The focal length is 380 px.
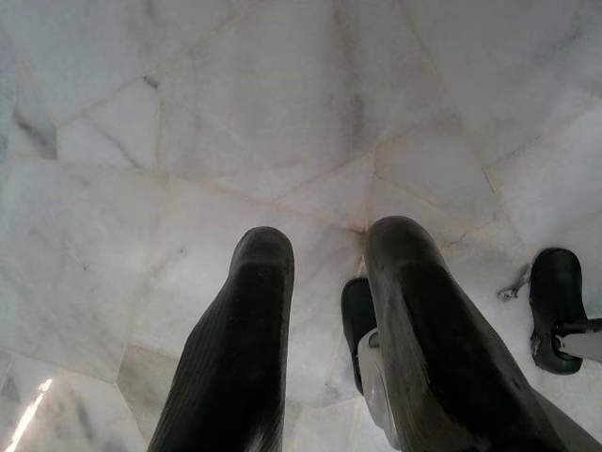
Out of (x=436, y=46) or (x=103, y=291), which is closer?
(x=436, y=46)

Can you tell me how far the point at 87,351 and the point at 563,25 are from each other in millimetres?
999

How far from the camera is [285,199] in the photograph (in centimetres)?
65.7

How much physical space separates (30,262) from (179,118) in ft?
1.320

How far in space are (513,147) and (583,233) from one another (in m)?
0.176

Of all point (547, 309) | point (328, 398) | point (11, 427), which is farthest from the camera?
point (11, 427)

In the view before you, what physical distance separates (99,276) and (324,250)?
16.70 inches

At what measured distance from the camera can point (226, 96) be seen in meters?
0.661

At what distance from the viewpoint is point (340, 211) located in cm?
64.7

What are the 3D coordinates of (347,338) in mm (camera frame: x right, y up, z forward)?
(70, -188, 637)

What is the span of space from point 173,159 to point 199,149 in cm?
5.2

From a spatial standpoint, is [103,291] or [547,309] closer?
[547,309]

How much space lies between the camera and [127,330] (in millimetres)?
706

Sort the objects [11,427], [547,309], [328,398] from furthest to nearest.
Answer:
1. [11,427]
2. [328,398]
3. [547,309]

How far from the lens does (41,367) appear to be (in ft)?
2.401

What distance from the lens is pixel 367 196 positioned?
25.21 inches

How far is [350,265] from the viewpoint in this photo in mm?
648

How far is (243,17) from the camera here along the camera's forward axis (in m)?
0.652

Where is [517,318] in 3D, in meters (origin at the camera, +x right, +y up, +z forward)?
(0.347, -0.152, 0.622)

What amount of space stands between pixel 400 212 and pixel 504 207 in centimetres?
16.6

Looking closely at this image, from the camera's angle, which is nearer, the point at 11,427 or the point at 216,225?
the point at 216,225

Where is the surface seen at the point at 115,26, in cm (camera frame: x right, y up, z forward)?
(-34.2, 35.7, 68.1)

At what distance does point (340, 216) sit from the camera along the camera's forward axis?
25.46 inches
